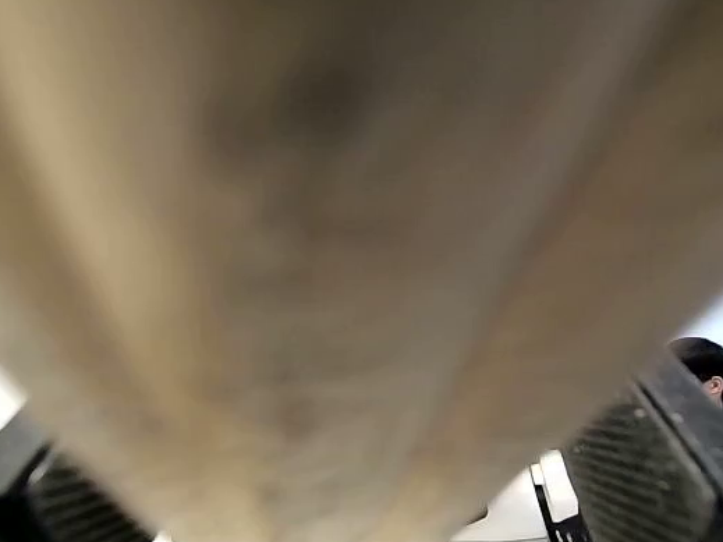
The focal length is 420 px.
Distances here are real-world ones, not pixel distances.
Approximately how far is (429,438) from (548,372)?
0.02 m

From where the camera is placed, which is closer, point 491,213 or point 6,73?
point 491,213

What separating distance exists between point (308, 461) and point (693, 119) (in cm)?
6.9

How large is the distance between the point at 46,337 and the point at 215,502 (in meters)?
0.03

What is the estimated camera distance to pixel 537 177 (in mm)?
47

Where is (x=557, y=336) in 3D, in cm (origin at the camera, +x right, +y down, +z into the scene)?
(2.3, 0.8, 4.8)

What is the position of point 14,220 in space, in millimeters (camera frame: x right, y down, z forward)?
(-54, -8, 70)

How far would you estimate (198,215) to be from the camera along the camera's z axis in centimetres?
5.3

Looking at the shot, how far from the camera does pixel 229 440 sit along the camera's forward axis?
0.198 ft

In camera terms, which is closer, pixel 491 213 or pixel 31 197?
pixel 491 213

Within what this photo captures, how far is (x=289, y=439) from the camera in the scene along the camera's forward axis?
6.2 cm

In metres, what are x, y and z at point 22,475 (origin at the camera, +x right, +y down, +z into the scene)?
(-0.041, 0.025, 0.052)

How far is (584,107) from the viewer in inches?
1.92

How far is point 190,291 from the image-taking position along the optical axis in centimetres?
5.2

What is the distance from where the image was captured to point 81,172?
6.0 centimetres

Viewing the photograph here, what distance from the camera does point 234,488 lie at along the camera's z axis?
0.205 feet

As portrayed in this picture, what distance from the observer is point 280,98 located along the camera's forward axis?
0.177 ft

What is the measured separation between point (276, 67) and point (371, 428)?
5.0cm
